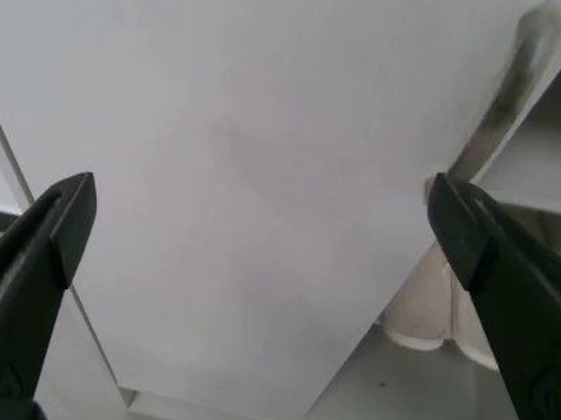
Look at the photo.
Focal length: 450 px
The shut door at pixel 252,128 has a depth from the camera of 23.2 cm.
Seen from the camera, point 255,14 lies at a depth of 18.6 cm.
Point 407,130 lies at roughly 22.0 cm from the camera.
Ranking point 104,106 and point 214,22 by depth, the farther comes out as point 104,106.
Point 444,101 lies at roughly 20.6 cm from the camera.
